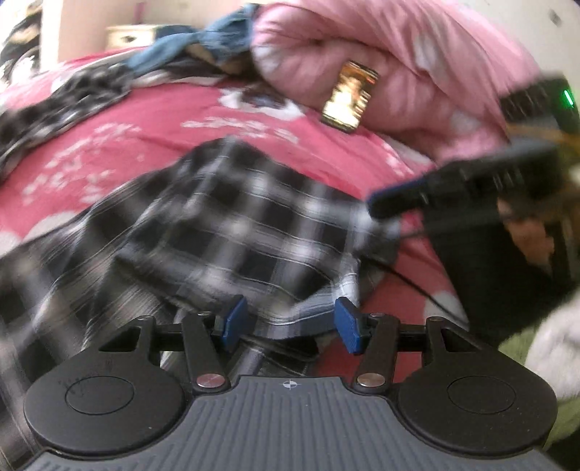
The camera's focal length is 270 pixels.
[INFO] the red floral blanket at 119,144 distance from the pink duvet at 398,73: 0.501 m
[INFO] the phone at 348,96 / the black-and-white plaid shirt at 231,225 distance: 0.393 m
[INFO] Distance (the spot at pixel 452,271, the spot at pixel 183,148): 0.332 m
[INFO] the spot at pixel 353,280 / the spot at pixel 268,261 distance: 0.071 m
